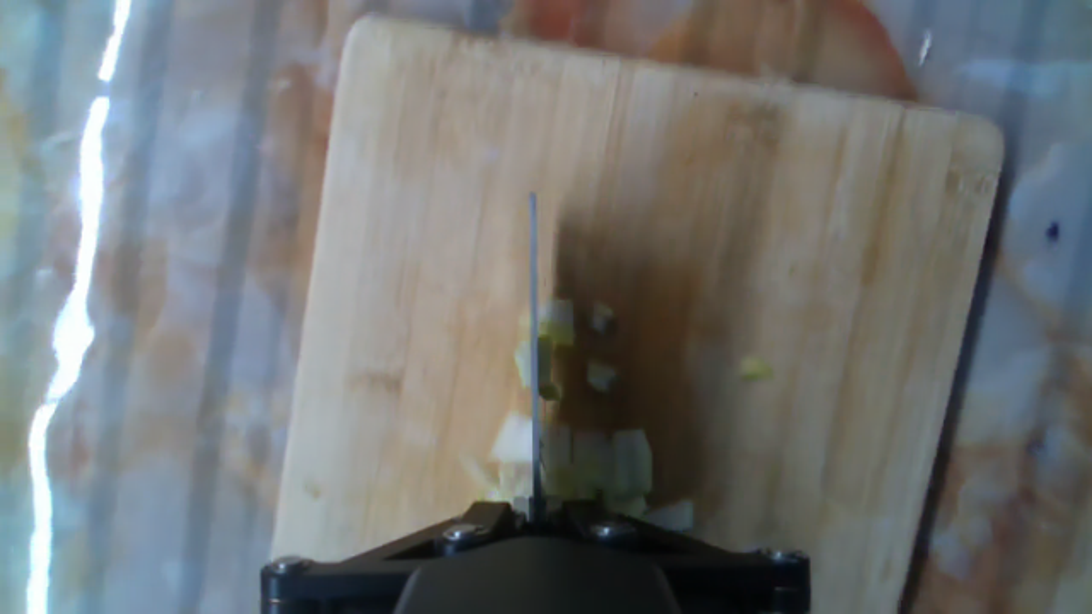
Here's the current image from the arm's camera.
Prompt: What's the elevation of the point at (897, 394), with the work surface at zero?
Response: 1.7 cm.

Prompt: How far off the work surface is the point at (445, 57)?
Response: 1.8 cm.

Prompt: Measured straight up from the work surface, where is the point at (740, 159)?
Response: 1.8 cm.

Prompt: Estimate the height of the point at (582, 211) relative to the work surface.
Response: 1.8 cm.

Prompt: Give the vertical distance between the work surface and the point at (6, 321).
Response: 0.0 cm.

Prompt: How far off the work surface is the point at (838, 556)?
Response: 1.6 cm.

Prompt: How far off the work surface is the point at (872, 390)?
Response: 1.7 cm.

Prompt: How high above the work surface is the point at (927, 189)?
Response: 1.8 cm.

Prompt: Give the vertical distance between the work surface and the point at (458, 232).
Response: 1.8 cm.

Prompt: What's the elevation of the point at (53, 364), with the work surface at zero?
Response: 0.0 cm.

